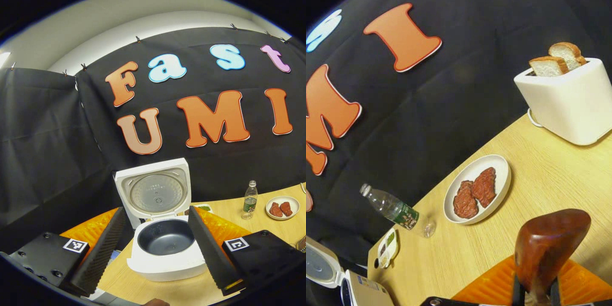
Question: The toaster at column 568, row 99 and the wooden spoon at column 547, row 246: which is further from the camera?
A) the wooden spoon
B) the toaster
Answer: B) the toaster

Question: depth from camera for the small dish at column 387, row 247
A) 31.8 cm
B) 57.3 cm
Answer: B) 57.3 cm

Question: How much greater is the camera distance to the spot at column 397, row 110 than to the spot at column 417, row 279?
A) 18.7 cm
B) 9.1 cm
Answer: A) 18.7 cm

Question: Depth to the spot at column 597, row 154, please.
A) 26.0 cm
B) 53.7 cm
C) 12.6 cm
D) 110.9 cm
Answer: A) 26.0 cm

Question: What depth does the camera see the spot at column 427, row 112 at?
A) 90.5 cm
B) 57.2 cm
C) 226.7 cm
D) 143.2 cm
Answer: B) 57.2 cm

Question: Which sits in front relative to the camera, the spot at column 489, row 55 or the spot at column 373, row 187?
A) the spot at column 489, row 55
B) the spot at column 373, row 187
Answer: A) the spot at column 489, row 55

